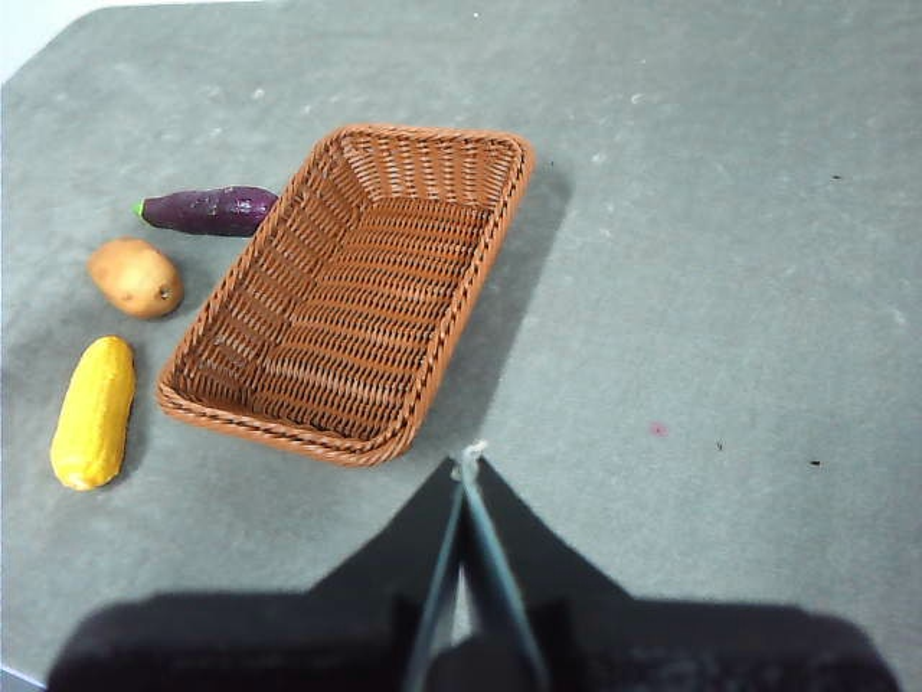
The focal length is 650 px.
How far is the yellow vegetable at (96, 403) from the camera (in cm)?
51.8
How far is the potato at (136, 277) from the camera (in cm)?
53.5
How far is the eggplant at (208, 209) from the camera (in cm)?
59.0
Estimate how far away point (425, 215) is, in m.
0.552
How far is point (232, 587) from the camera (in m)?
0.411
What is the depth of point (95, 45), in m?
0.887
